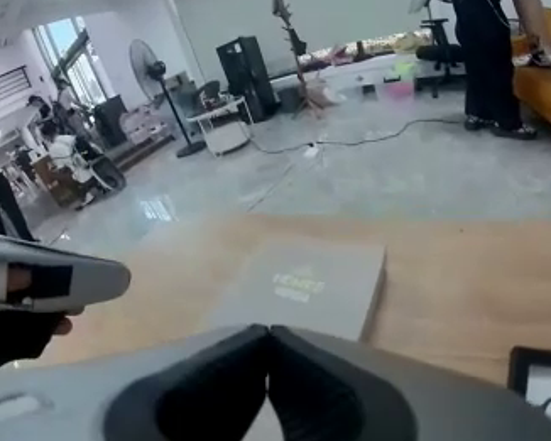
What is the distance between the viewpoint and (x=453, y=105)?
73.07 inches

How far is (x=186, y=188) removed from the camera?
2.131m

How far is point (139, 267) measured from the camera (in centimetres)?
48.4

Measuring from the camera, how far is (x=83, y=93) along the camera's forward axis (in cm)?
437.6

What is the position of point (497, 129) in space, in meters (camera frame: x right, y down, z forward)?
(1.504, -0.592, 1.355)

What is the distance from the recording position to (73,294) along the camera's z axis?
123 millimetres

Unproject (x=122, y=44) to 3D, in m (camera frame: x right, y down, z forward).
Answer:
(-3.051, -3.478, 3.982)

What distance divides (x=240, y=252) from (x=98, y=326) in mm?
287

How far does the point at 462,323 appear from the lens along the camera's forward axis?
22.8cm

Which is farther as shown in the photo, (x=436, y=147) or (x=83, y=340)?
(x=436, y=147)

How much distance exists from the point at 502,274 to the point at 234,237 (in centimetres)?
41.6

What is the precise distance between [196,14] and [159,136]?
7.242ft

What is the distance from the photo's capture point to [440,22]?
1700 mm

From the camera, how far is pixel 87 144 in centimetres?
249.9

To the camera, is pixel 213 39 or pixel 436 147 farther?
pixel 213 39

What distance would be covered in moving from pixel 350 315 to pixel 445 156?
147.2 centimetres

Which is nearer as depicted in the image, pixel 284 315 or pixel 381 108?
pixel 284 315

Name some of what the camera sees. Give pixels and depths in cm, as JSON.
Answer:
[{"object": "book", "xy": [311, 276], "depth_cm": 30.6}]
